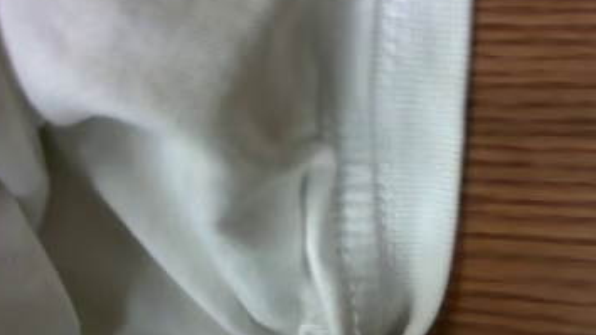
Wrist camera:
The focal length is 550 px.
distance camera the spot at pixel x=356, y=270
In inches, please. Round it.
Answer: 3
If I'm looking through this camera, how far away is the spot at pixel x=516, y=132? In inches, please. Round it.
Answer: 3
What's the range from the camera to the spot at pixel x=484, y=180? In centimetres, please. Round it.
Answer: 8
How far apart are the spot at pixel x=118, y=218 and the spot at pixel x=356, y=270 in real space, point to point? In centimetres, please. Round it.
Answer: 4
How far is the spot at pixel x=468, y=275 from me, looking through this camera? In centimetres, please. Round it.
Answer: 8
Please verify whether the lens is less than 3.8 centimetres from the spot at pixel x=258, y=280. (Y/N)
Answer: N
